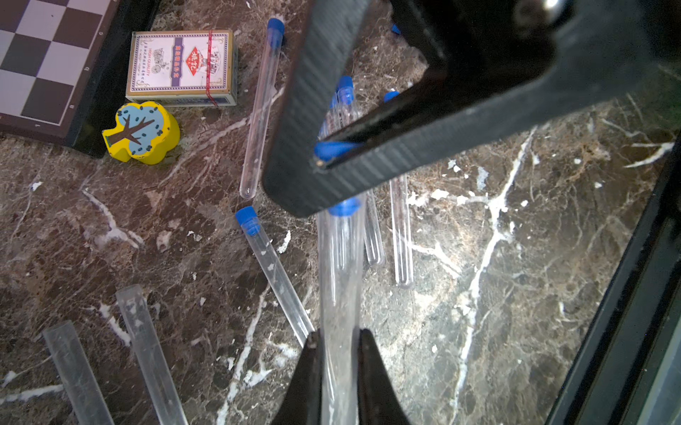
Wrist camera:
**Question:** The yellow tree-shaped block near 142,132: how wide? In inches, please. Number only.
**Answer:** 2.2

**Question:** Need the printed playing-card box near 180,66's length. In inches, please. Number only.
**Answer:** 3.6

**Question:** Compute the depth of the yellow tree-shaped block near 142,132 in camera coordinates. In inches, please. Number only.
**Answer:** 8.0

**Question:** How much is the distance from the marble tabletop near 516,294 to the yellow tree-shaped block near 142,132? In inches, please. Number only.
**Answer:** 13.5

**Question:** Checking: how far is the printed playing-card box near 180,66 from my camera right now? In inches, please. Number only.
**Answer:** 8.2

